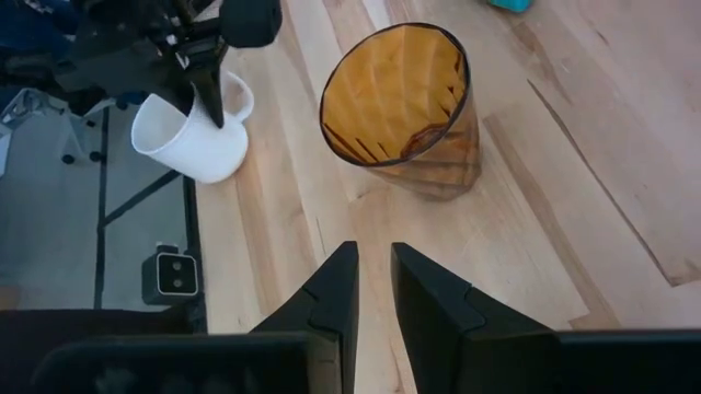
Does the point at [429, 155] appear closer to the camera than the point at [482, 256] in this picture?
Yes
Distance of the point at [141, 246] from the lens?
1867 mm
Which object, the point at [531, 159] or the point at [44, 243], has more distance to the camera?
The point at [44, 243]
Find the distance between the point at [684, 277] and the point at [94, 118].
3184 mm
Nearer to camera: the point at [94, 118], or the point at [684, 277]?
The point at [684, 277]
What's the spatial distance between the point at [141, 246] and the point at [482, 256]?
2012 mm
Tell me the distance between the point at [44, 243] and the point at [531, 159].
3136 mm
